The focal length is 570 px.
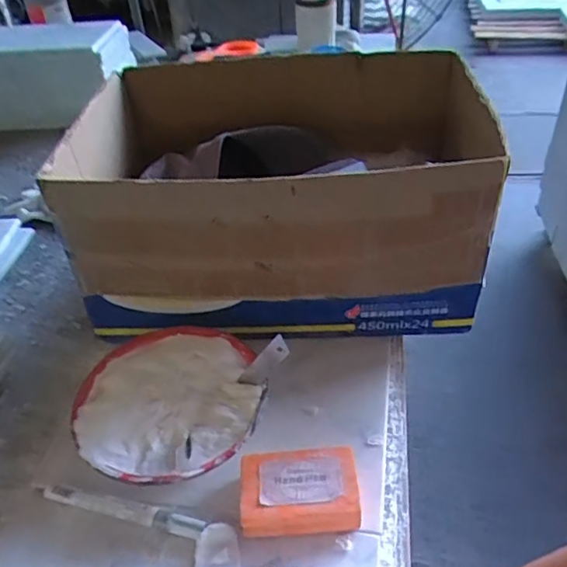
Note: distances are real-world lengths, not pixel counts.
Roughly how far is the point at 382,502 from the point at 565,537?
40.56 inches

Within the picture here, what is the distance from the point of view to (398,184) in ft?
1.559

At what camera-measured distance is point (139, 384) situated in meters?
0.513

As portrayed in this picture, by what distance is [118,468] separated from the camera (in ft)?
1.501

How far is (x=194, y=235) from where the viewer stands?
0.522m

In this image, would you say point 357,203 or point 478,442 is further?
point 478,442

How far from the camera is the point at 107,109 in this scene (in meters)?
0.661

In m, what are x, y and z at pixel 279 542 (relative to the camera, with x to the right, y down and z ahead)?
(-0.003, 0.200, 0.443)

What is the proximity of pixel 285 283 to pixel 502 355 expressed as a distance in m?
1.184

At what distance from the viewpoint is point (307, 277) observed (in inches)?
21.64

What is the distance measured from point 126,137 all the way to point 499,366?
1.216 m

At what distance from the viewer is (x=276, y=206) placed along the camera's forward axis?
1.615 feet

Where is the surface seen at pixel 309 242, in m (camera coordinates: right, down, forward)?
(0.024, -0.037, 0.520)

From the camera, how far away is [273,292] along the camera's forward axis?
56.4cm

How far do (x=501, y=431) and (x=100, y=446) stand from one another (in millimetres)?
1199

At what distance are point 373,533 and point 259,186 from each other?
0.965ft

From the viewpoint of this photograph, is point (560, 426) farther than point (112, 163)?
Yes

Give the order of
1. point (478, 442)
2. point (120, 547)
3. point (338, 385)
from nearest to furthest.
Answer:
point (120, 547), point (338, 385), point (478, 442)

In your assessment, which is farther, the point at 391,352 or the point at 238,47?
the point at 238,47

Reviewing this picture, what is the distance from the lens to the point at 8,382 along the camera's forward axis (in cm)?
61.0

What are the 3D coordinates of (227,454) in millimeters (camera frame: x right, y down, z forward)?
(-44, 136, 455)

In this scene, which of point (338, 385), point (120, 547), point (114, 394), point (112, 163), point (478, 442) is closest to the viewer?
point (120, 547)

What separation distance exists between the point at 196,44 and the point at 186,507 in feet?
4.081
